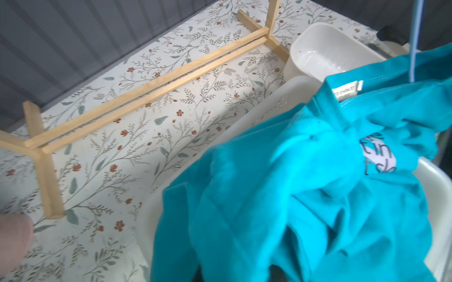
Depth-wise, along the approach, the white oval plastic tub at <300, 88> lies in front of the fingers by 22.5 centimeters.
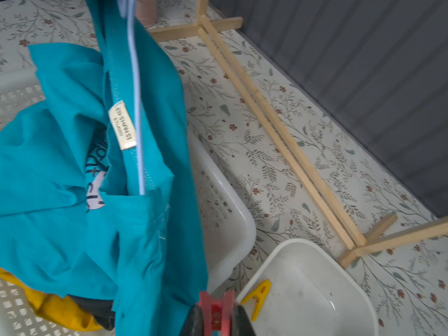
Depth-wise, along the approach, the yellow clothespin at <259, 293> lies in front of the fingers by 16.8 centimeters.
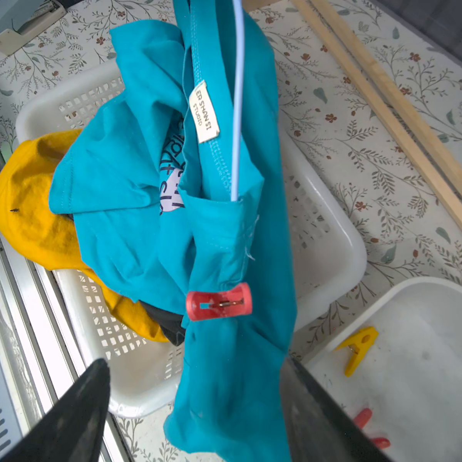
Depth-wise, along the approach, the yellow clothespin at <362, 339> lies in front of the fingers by 14.3 centimeters.
